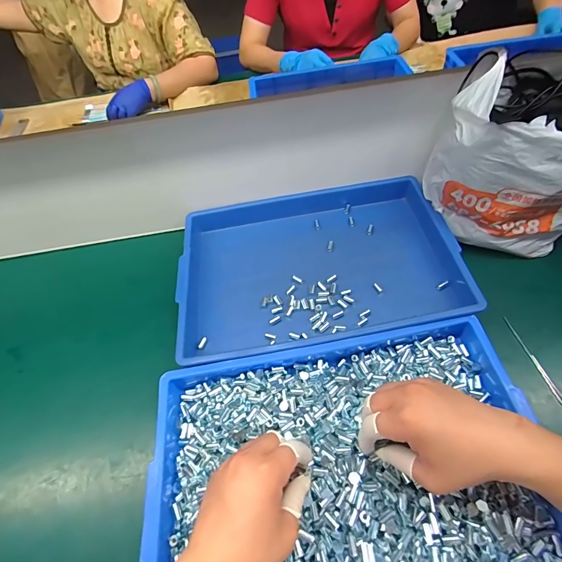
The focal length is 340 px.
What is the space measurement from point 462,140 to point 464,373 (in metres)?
0.305

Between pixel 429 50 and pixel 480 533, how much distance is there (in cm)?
110.5

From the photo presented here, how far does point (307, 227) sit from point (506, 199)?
0.309 m

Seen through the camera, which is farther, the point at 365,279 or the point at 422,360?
the point at 365,279

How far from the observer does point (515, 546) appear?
33.0cm

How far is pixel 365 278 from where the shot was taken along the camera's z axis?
1.753 ft

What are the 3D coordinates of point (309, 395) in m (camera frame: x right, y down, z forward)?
(0.037, 0.141, 0.429)

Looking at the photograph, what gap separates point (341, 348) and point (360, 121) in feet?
1.495

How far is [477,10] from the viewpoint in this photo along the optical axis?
1.151 m

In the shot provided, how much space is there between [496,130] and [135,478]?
612mm

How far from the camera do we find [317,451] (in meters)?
0.386

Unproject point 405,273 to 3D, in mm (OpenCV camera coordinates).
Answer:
(198, -13, 530)

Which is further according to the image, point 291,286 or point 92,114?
point 92,114

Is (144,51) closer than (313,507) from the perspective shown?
No

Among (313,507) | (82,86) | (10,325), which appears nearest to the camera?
(313,507)

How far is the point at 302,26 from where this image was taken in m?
0.972

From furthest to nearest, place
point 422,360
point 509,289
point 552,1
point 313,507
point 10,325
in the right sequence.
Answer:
1. point 552,1
2. point 10,325
3. point 509,289
4. point 422,360
5. point 313,507

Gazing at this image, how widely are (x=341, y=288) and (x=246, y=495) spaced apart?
0.314 metres

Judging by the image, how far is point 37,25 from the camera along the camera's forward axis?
1.071 m

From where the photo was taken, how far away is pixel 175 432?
1.463ft

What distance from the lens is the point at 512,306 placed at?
1.562 ft

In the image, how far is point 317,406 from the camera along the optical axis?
0.419 metres

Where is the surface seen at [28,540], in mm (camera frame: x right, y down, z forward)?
(-287, 296, 426)
